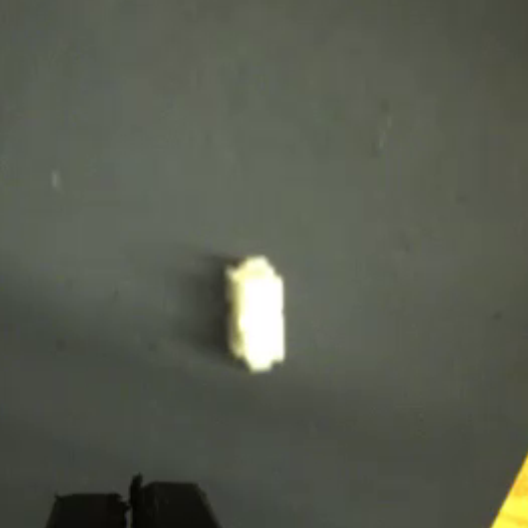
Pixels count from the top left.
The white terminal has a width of 0.011 metres.
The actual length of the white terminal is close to 0.026 metres.
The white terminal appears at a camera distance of 0.266 metres.
